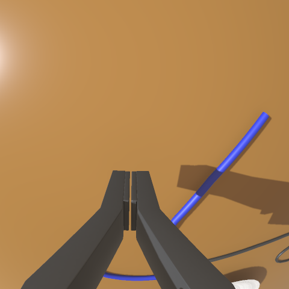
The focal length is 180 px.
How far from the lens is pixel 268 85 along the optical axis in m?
0.114

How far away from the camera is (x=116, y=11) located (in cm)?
9.1

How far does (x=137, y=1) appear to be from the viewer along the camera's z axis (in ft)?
0.294

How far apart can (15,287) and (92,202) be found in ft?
0.891

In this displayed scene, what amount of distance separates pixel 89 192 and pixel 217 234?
12.9 centimetres

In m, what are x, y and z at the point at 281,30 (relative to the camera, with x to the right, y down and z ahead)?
(0.111, -0.091, 0.099)

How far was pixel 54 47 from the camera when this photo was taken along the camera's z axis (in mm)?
94

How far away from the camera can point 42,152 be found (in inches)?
4.59

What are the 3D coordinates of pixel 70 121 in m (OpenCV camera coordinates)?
(-0.047, -0.015, 0.111)

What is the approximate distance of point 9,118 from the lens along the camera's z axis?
0.347ft

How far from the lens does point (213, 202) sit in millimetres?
144

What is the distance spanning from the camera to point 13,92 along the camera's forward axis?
0.100 metres

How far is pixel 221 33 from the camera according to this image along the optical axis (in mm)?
100

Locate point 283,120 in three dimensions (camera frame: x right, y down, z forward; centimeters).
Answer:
(11.8, -2.0, 12.5)
